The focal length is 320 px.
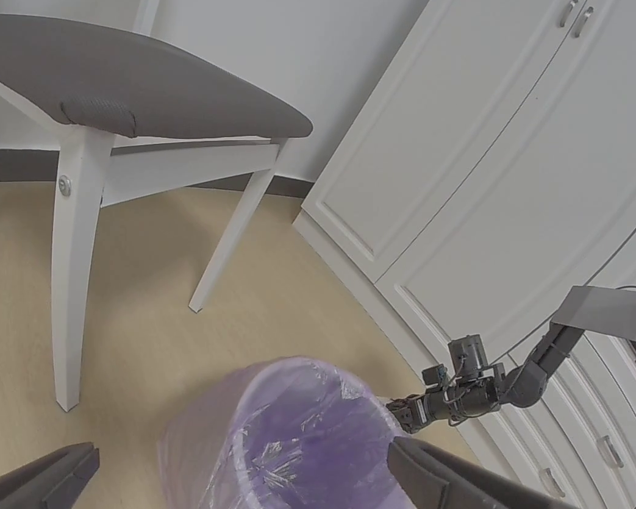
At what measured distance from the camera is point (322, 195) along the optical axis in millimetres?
1121

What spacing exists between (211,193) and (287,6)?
649mm

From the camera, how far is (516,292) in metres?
0.780

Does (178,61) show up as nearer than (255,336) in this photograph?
Yes

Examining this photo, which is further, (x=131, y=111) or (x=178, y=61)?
(x=178, y=61)

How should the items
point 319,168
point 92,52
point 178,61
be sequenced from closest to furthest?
point 92,52 < point 178,61 < point 319,168

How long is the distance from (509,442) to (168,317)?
95.2cm

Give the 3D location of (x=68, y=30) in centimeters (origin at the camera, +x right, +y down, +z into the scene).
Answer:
(-26.9, -28.1, 25.5)

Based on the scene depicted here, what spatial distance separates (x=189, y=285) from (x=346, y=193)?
614 millimetres

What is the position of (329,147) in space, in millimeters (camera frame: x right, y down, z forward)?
(61, -464, 1383)

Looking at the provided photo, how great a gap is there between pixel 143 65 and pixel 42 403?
18.05 inches

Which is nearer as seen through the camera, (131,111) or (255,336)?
(131,111)

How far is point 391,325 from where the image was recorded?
999mm

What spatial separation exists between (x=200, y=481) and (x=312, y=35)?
3.740 ft

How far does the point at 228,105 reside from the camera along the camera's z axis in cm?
25.8

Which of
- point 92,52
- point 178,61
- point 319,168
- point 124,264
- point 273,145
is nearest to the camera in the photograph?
point 92,52

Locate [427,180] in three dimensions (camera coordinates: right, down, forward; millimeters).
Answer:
(316, -210, 910)

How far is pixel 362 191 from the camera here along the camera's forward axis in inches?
40.71

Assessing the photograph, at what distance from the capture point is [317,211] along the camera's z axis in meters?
1.138

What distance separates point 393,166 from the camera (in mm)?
969

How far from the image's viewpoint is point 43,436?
27.4 centimetres

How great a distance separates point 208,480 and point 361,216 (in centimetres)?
91.6

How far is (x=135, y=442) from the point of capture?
1.171 feet
